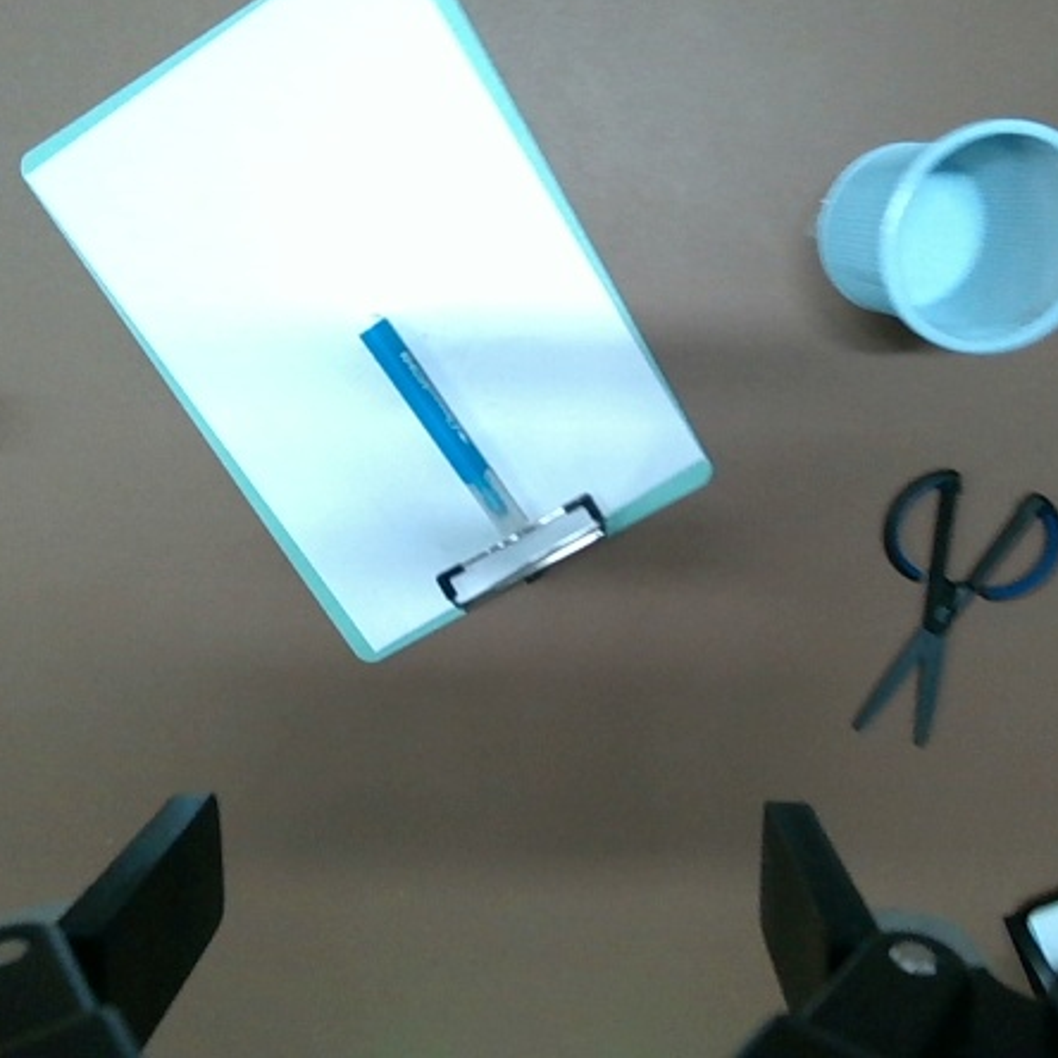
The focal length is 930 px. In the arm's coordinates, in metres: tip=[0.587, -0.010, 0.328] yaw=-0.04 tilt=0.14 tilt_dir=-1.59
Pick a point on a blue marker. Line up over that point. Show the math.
Blue marker: pixel (394, 356)
Going straight down, the gripper lands at: (531, 447)
Gap right in the image: about -0.066 m
Gap up in the image: about 0.050 m
Image right, in the arm's axes = (cos(yaw), sin(yaw)) = (cos(-0.04), sin(-0.04)) = (0.999, -0.040)
Image up, in the arm's axes = (-sin(yaw), cos(yaw)) = (0.040, 0.999)
Move = gap right * image right + gap up * image up = -0.066 * (0.999, -0.040) + 0.050 * (0.040, 0.999) = (-0.064, 0.053) m
Target = tip + move = (0.587, -0.010) + (-0.064, 0.053) = (0.523, 0.043) m
Length of the move = sqrt((-0.064)^2 + 0.053^2) = 0.083 m
Lined up already (within 0.02 m)? 0.083 >= 0.02, so no
